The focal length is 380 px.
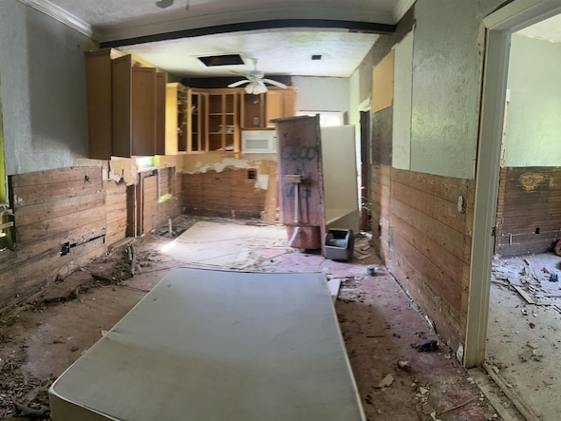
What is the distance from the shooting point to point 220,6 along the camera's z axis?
12.6 ft

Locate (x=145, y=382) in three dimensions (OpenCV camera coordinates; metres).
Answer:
(-0.72, 0.92, 2.02)

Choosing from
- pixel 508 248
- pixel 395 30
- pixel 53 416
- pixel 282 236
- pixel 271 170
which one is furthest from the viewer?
pixel 271 170

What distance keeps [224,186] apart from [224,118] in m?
1.37

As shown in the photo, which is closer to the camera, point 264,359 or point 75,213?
point 264,359

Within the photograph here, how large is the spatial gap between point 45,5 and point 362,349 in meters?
4.25

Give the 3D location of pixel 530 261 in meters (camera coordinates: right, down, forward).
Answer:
(3.11, 0.64, 4.72)

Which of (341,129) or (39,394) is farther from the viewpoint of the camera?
(341,129)

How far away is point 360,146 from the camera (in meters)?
6.41

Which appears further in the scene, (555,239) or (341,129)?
(341,129)

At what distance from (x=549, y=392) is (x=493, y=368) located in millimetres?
314

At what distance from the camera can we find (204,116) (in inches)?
290

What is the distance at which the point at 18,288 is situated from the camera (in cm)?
347

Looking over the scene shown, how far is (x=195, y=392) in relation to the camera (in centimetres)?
194

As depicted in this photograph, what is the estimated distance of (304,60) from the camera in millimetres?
6081

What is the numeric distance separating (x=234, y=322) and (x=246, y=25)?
10.00 feet

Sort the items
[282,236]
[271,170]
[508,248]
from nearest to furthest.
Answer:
[508,248] → [282,236] → [271,170]

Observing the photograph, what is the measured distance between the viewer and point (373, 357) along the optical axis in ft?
8.63

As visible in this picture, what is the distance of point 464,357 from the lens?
2.49 metres

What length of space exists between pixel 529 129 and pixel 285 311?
158 inches

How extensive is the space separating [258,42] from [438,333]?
4089mm

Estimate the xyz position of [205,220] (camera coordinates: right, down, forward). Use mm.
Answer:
(-1501, 209, 7526)

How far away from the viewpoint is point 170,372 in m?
2.12
